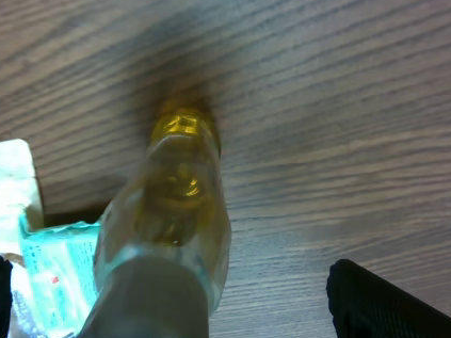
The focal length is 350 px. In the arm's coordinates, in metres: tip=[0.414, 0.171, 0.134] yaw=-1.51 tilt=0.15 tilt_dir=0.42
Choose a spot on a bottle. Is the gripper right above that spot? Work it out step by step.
Bottle: pixel (145, 273)
Spot straight below the gripper: (176, 275)
Offset right in the image ≈ -0.007 m
Offset up in the image ≈ 0.006 m
Image right, in the arm's axes = (cos(yaw), sin(yaw)) = (cos(-1.51), sin(-1.51)) = (0.061, -0.998)
Image up, in the arm's axes = (-sin(yaw), cos(yaw)) = (0.998, 0.061)
Move = offset right × image right + offset up × image up = -0.007 × (0.061, -0.998) + 0.006 × (0.998, 0.061) = (0.006, 0.007) m
Goal = tip + move = (0.414, 0.171) + (0.006, 0.007) = (0.420, 0.178) m
Distance to move = √(0.006² + 0.007²) = 0.009 m
Lined up (within 0.02 m)? 0.009 < 0.02, so yes
